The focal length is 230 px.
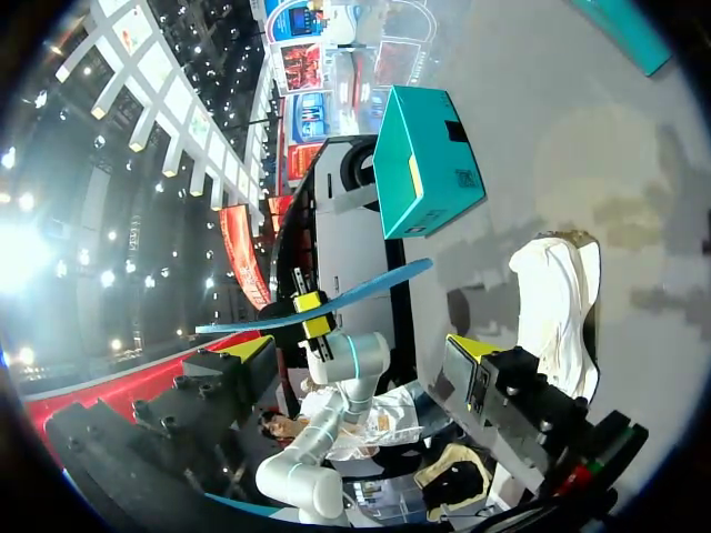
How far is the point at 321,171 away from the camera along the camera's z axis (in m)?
2.839

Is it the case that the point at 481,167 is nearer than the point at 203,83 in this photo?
Yes

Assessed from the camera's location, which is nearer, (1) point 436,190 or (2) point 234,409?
(2) point 234,409

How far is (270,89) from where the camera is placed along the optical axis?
6.502 metres

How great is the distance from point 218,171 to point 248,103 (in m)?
2.716

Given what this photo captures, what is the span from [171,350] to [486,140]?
6455mm

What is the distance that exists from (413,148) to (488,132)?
0.505 ft

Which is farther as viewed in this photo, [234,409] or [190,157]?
[190,157]

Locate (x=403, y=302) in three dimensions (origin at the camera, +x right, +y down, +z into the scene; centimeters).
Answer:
(50.9, 55.4, 272.2)

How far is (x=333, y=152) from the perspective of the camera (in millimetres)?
2911

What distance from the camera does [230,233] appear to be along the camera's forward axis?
19.480ft

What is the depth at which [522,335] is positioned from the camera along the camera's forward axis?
0.225 meters

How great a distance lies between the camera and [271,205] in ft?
21.417

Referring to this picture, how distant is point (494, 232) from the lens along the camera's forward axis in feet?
1.316

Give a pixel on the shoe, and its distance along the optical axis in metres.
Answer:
(554,301), 0.183 metres

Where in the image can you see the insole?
(336, 303)

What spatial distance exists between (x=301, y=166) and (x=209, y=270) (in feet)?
13.305

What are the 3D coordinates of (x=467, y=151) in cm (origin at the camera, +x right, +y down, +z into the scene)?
(22.2, -21.8, 42.3)

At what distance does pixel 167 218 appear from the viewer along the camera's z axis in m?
4.316
